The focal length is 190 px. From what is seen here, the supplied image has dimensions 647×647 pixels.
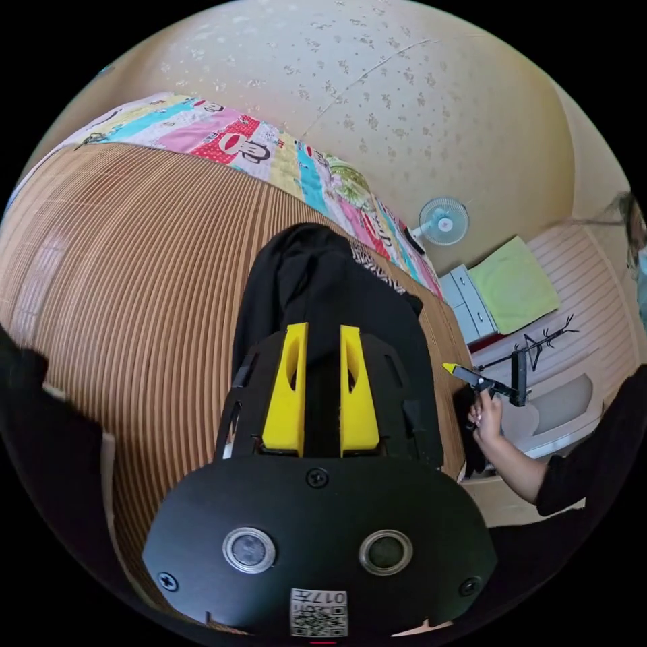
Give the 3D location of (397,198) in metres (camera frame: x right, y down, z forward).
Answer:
(0.558, -1.015, 1.207)

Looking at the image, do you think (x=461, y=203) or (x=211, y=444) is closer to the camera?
(x=211, y=444)

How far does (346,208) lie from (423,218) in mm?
837

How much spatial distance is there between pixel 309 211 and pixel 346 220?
0.241 meters

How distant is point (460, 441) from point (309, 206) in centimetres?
97.4

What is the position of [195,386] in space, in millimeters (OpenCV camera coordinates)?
(-131, 57, 158)

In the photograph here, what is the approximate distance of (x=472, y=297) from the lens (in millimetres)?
1816

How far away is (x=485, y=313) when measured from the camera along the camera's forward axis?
168.0 centimetres

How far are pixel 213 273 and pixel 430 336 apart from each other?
2.374ft

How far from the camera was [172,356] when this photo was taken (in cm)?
15.3

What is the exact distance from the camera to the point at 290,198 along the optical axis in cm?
42.2

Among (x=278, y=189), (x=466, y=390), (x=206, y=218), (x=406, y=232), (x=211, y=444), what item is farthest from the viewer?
(x=406, y=232)

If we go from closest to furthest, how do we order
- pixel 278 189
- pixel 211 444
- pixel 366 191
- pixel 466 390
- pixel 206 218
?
pixel 211 444 < pixel 206 218 < pixel 278 189 < pixel 466 390 < pixel 366 191

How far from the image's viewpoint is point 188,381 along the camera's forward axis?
156 millimetres

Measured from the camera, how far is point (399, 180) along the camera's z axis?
1067 mm

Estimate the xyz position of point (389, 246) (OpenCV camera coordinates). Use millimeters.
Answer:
(301, -395, 828)

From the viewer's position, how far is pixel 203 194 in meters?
0.247

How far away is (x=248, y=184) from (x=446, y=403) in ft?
2.850

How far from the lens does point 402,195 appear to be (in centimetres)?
118.4

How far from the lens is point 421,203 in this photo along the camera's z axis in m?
1.239

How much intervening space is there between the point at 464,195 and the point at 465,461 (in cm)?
190.1

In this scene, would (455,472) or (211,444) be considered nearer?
(211,444)

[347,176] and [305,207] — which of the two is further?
[347,176]
